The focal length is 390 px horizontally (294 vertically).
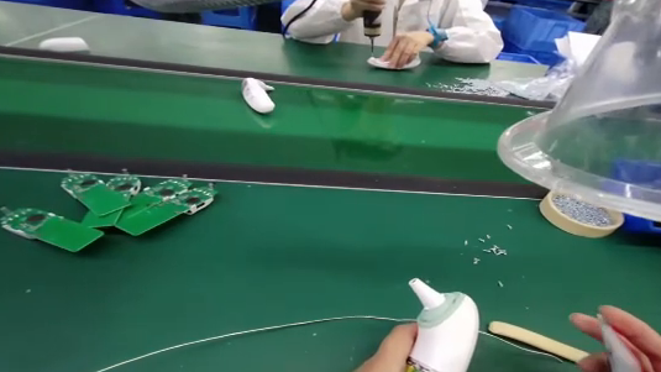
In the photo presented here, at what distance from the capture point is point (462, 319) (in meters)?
0.22

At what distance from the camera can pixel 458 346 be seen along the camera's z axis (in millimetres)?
212

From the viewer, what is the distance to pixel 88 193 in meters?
0.39

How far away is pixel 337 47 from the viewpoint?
0.98m

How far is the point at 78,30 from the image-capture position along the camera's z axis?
0.87 metres
